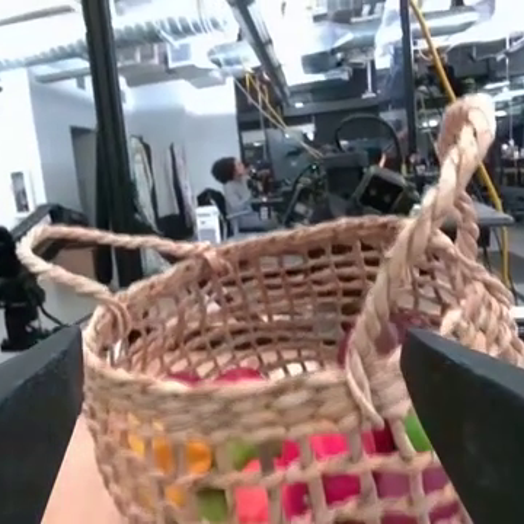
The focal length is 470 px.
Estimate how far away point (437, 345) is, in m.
0.10
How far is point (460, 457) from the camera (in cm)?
8.7
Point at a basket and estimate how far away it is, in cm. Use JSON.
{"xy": [253, 424], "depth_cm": 19.5}
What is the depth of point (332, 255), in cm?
44.3
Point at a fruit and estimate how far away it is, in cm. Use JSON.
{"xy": [211, 497], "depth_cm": 21.4}
